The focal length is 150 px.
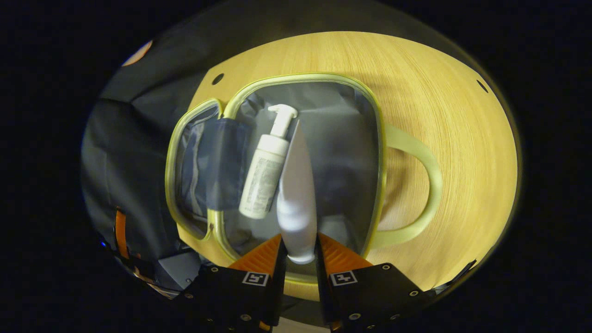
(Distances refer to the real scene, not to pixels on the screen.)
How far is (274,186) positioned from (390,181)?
6.49 inches

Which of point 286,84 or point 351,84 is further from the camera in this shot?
point 286,84

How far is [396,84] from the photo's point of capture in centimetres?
16.3

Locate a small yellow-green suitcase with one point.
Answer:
[377,138]

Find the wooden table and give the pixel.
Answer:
(462,115)

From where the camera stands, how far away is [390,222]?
0.554ft

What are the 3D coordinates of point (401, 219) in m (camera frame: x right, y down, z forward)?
(0.151, 0.080, 0.162)

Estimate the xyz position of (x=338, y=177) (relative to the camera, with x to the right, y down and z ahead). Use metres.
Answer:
(0.059, 0.011, 0.200)

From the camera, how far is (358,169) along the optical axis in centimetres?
18.8

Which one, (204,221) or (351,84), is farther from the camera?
(204,221)

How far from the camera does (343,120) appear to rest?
0.200m

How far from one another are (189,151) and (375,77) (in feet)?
1.427

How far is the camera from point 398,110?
0.166 m

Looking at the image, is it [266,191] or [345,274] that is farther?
[266,191]

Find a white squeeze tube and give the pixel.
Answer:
(296, 194)

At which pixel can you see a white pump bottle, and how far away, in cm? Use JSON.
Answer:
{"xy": [264, 169], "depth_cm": 20.1}

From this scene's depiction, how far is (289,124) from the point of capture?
0.718 feet

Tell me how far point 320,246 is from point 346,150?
0.479 feet

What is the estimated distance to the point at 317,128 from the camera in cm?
21.5

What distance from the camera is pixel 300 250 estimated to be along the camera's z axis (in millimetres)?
108

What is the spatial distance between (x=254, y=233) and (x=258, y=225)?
23 mm
